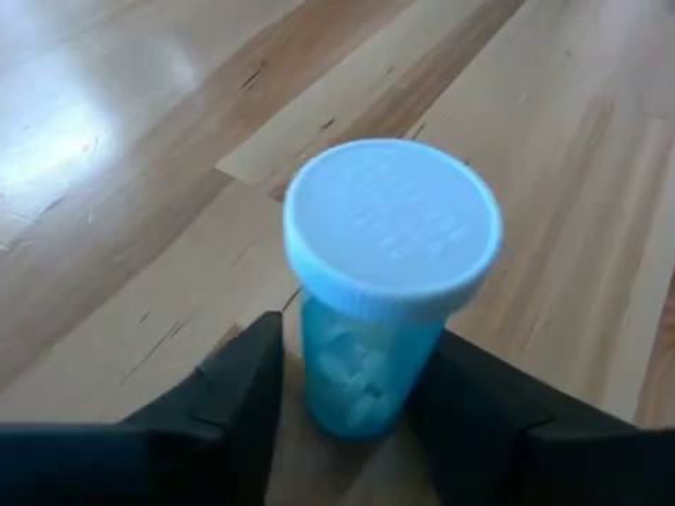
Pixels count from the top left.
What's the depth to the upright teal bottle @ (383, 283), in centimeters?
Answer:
Approximately 5.2 centimeters.
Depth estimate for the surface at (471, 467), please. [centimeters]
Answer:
Approximately 7.2 centimeters.
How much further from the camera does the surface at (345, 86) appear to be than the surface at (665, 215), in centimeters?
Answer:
Approximately 3.2 centimeters.
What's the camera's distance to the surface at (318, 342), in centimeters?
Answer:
Approximately 7.6 centimeters.
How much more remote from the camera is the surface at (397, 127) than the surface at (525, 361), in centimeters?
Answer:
Approximately 5.0 centimeters.
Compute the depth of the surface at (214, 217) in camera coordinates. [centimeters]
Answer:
Approximately 13.1 centimeters.
